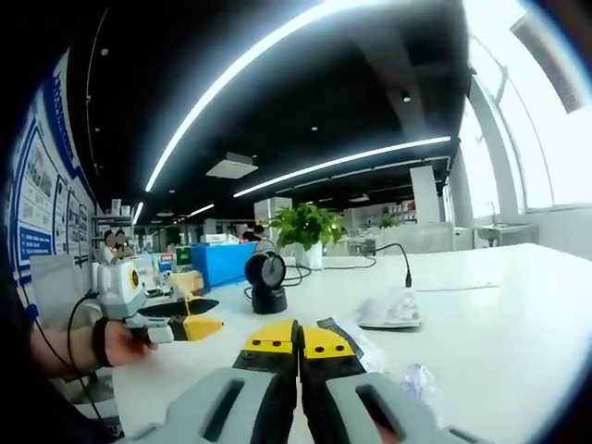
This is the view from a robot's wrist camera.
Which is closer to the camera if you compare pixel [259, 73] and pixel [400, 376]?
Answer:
pixel [400, 376]
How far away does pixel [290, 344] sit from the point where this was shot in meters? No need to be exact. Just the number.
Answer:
0.08
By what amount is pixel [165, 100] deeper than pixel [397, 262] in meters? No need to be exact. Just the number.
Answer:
0.87
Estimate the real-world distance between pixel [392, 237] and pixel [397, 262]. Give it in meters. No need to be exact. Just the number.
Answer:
0.35
